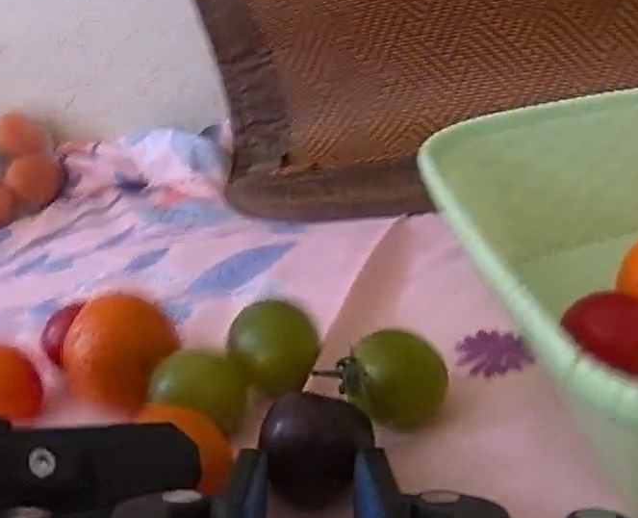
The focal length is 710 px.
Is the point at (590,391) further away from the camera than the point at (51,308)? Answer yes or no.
no

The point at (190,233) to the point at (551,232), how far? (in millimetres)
around 183 millimetres

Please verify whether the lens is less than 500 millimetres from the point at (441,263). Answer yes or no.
yes

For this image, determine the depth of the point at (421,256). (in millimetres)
around 280 millimetres

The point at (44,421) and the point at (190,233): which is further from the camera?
the point at (190,233)

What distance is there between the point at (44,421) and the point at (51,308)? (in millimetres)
around 90 millimetres

